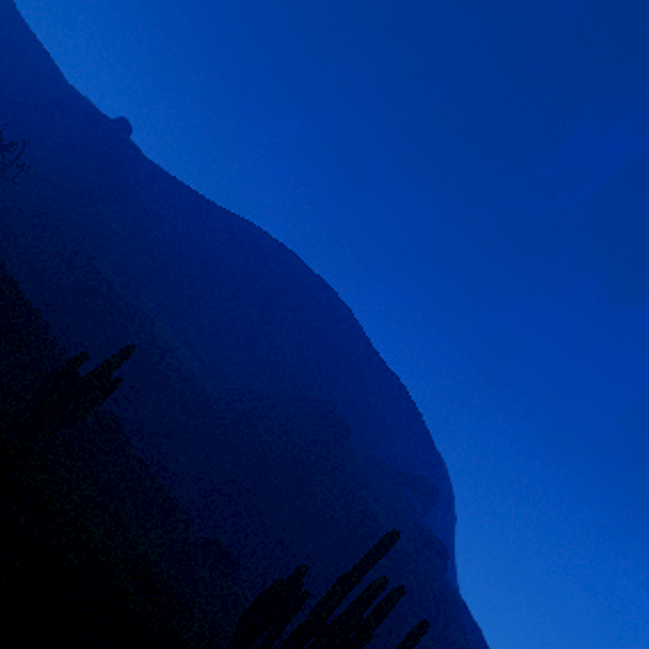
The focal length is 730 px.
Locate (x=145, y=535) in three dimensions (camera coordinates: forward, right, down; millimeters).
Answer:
(27243, -7004, 8316)

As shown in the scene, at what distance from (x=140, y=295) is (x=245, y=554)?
30.8 m

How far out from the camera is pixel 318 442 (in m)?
63.5

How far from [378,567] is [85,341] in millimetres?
27407

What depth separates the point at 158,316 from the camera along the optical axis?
67663 millimetres

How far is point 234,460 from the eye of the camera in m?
54.4

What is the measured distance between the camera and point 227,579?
3275 centimetres

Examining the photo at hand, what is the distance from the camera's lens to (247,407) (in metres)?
64.3

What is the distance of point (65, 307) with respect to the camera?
171 ft

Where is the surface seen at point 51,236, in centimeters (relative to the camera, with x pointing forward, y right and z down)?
(6080, -2312, -739)

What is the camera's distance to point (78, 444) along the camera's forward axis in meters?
26.8

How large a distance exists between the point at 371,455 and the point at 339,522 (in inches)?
866

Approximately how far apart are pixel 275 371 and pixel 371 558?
61.7 meters

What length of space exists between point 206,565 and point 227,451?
24.3m

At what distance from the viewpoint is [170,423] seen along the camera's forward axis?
5170 centimetres

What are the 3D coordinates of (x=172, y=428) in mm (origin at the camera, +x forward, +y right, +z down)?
(51710, -11025, 7590)

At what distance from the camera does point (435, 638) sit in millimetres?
54311
